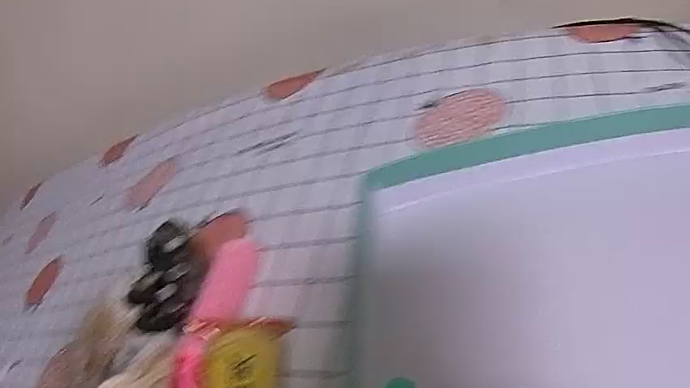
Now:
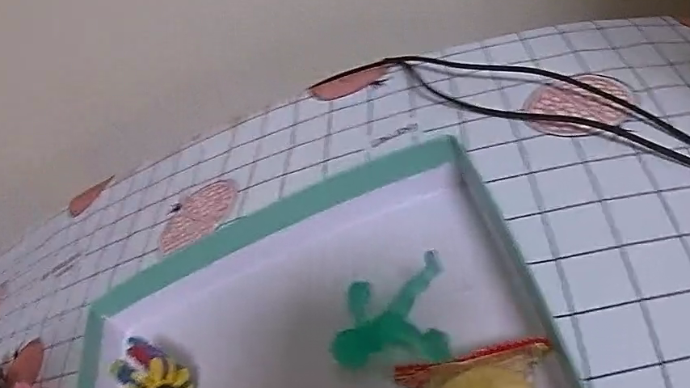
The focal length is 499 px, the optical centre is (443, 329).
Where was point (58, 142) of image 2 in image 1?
[256, 29]
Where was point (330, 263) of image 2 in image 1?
[636, 181]
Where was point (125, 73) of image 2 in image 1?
out of view
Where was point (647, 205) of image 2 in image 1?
out of view
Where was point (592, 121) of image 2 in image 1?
out of view
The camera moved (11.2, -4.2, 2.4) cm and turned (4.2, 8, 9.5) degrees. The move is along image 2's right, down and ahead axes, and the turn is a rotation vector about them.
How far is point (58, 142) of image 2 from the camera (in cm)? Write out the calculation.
Same point in image 1: (256, 29)
Lens distortion: too large to triangulate
Estimated depth ≈ 38.7 cm
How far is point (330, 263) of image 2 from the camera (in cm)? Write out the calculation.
Same point in image 1: (636, 181)
Lens distortion: too large to triangulate
Estimated depth ≈ 24.1 cm
